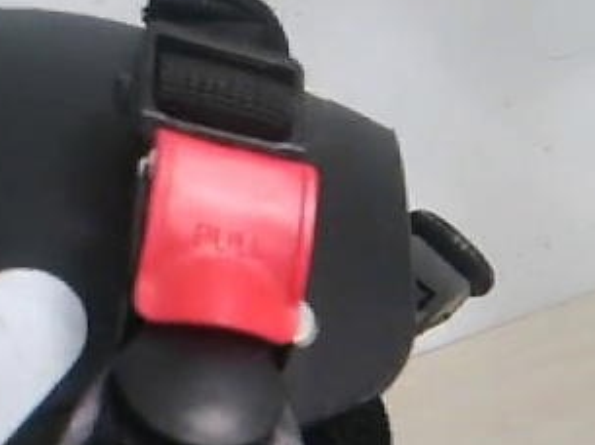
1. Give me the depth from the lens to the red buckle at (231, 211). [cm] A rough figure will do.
Looks like 12 cm.
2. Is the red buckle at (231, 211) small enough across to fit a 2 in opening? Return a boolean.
True
